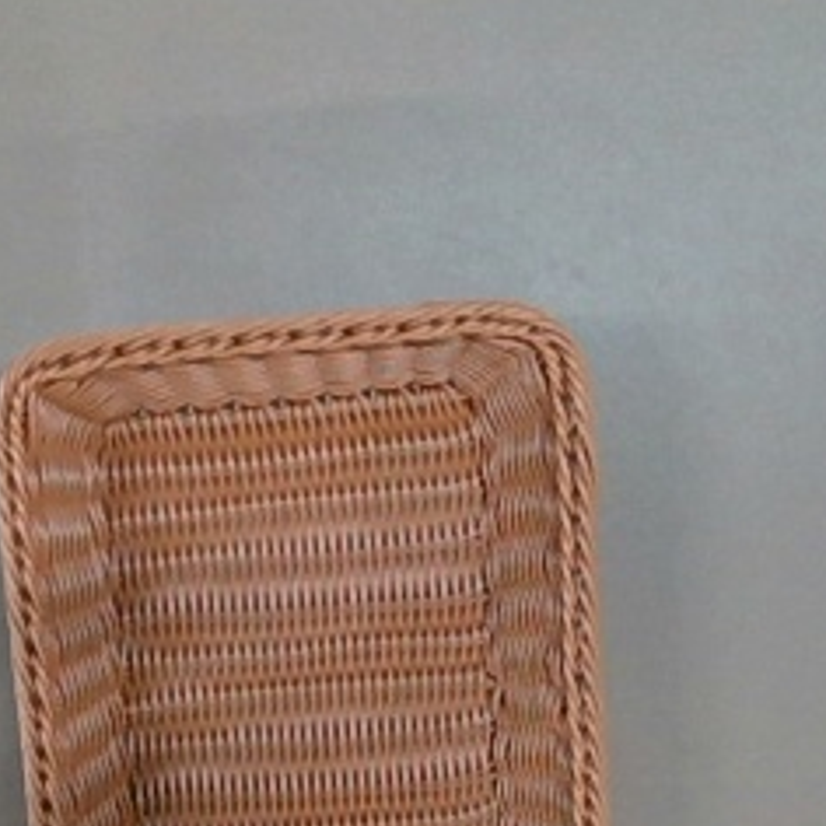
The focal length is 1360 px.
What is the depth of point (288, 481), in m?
0.605
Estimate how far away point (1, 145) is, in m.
0.591
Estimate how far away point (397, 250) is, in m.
0.595
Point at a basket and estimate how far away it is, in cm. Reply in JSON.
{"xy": [302, 540], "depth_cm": 60.9}
